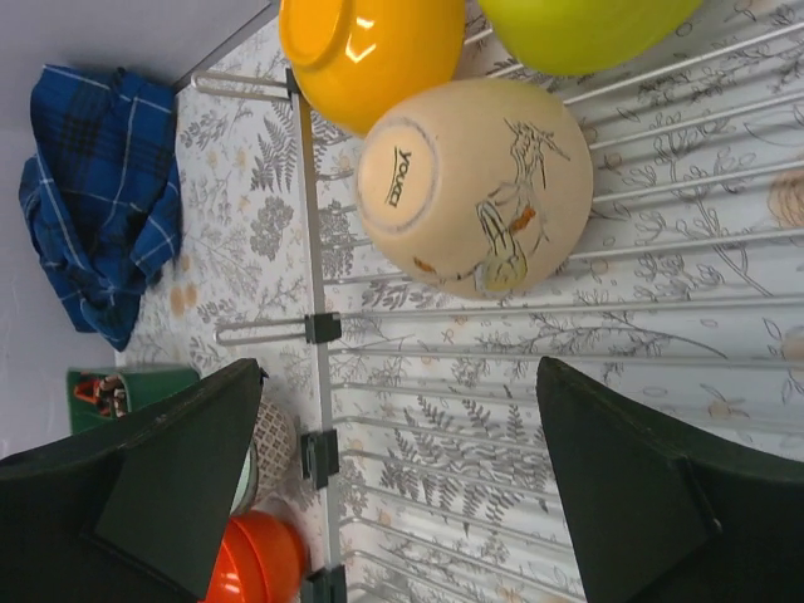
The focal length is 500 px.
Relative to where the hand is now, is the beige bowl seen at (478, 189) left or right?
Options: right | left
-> right
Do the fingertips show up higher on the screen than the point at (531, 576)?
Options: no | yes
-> yes
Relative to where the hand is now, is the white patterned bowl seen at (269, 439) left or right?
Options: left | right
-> left
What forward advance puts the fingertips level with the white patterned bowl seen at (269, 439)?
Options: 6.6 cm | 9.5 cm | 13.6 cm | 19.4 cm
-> 9.5 cm
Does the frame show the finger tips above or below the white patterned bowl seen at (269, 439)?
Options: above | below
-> above
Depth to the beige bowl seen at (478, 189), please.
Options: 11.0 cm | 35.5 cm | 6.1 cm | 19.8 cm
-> 19.8 cm
